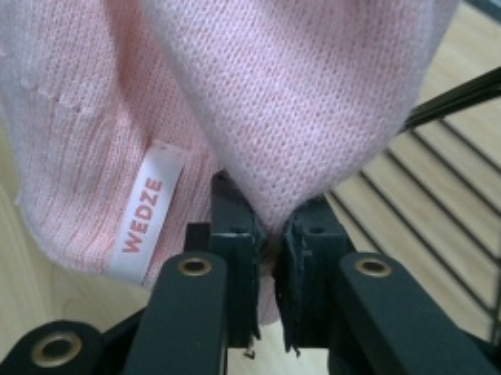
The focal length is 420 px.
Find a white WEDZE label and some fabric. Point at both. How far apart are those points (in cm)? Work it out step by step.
White WEDZE label: pixel (161, 165), depth ≈ 12.1 cm
Fabric: pixel (241, 52), depth ≈ 8.5 cm
Offset across the image ≈ 3.1 cm
Depth offset = 12.1 - 8.5 = 3.6 cm
Distance = √(offset across the image² + depth offset²) = √(3.1² + 3.6²) = 4.8 cm
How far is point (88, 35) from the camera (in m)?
0.095
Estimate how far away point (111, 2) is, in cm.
9.4
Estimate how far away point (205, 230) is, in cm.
9.5
